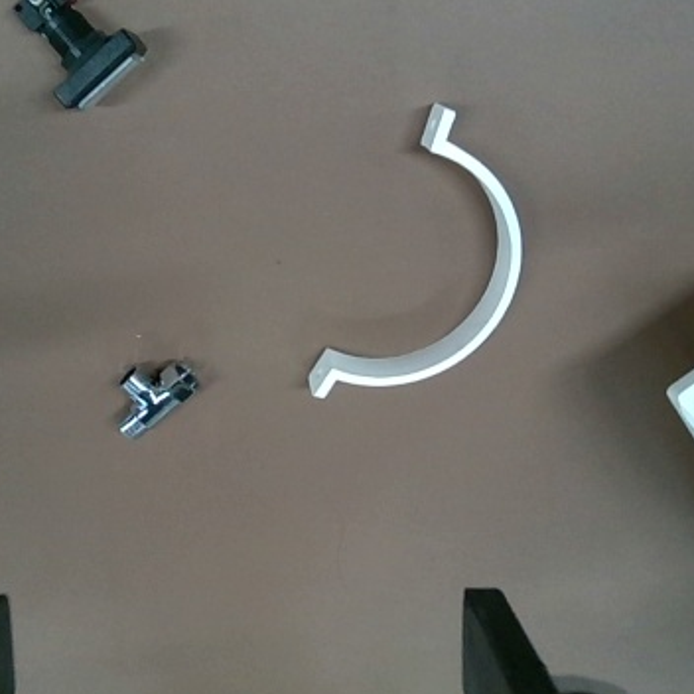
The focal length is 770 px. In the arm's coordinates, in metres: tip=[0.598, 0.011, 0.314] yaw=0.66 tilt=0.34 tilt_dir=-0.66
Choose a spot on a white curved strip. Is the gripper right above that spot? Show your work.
White curved strip: pixel (334, 369)
Where the gripper would land: (223, 210)
Gap right in the picture ~ 0.065 m
Gap up in the picture ~ -0.104 m
Picture right, in the arm's axes = (cos(yaw), sin(yaw)) = (cos(0.66), sin(0.66)) = (0.790, 0.613)
Picture up, in the arm's axes = (-sin(yaw), cos(yaw)) = (-0.613, 0.790)
Move = gap right * picture right + gap up * picture up = 0.065 * (0.790, 0.613) + (-0.104) * (-0.613, 0.790) = (0.115, -0.042) m
New position = tip + move = (0.598, 0.011) + (0.115, -0.042) = (0.713, -0.031) m
Length of the move = sqrt(0.115**2 + (-0.042)**2) = 0.122 m
Lined up (within 0.02 m)? 0.122 >= 0.02, so no
